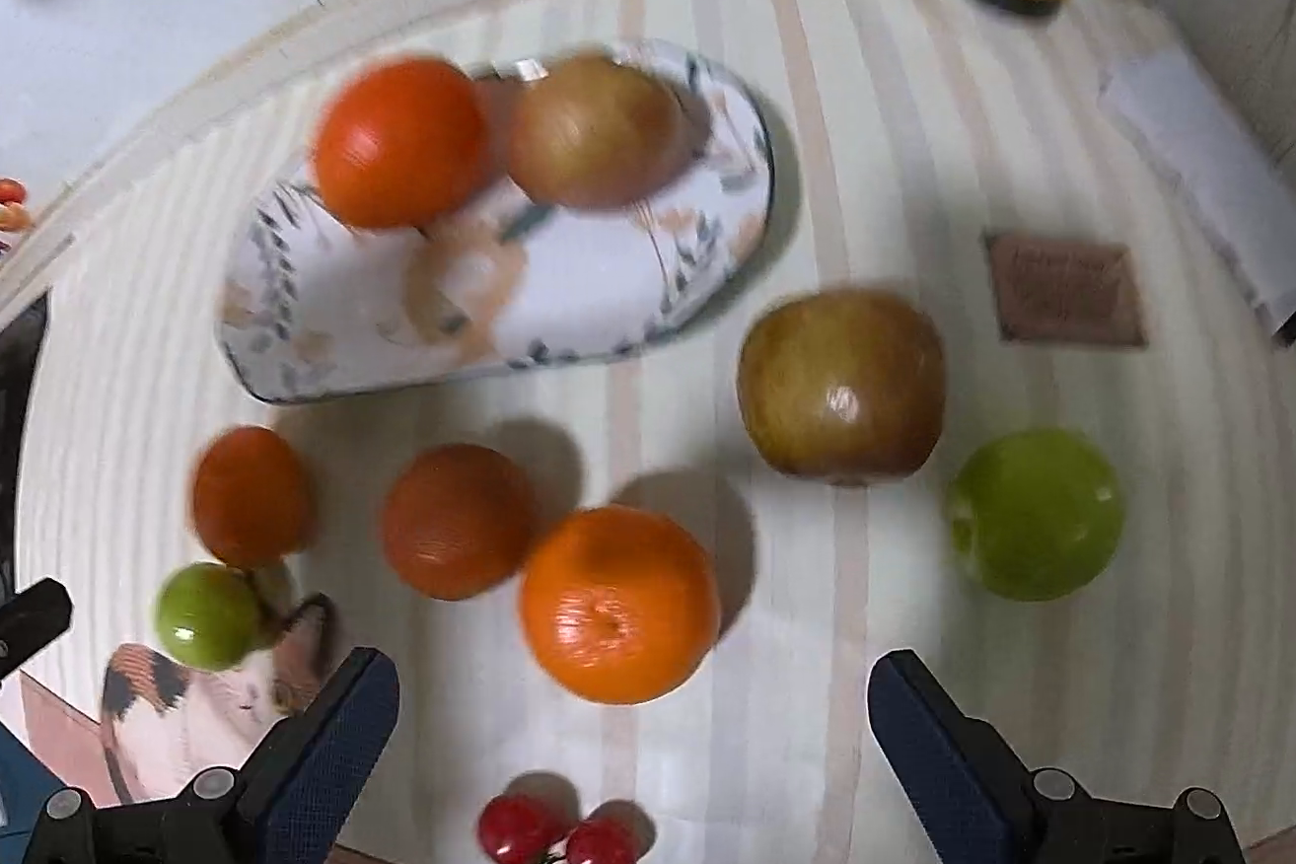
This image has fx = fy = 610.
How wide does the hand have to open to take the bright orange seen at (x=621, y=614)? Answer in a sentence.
To grasp the bright orange seen at (x=621, y=614), the gripper must open about 2.3 inches.

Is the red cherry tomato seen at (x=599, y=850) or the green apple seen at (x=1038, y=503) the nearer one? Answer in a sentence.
Between the red cherry tomato seen at (x=599, y=850) and the green apple seen at (x=1038, y=503), the lens is nearest to the green apple.

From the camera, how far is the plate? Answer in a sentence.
Along the camera's viewing axis, the plate is 10.4 inches out.

